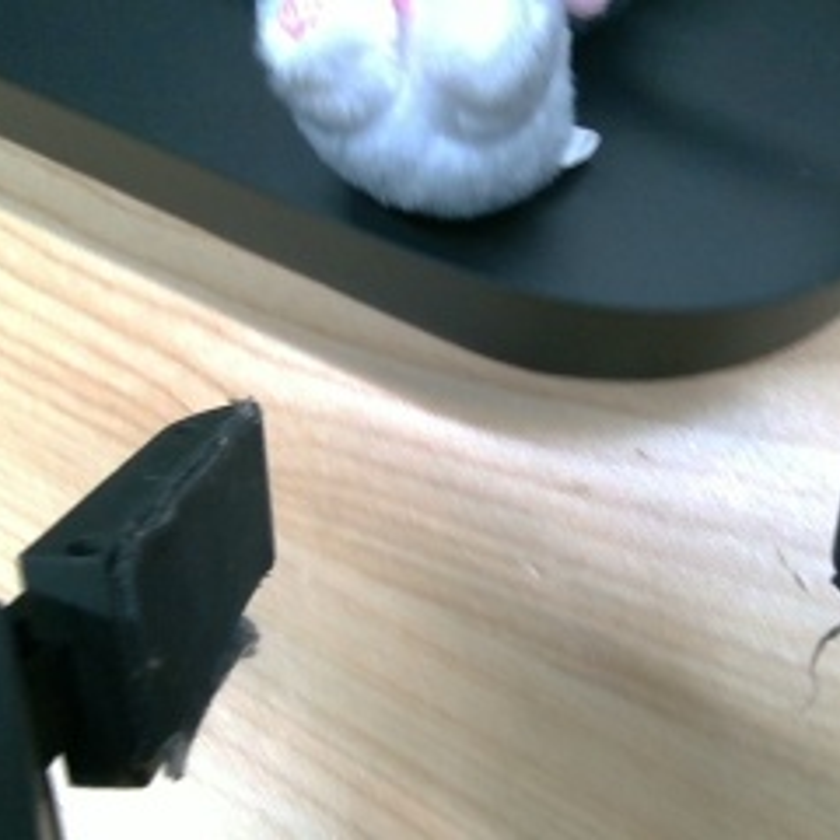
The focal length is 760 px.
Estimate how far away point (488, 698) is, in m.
0.130
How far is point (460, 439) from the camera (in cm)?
14.5
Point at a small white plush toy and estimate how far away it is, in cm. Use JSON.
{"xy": [425, 85], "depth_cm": 12.2}
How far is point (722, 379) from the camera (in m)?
0.149
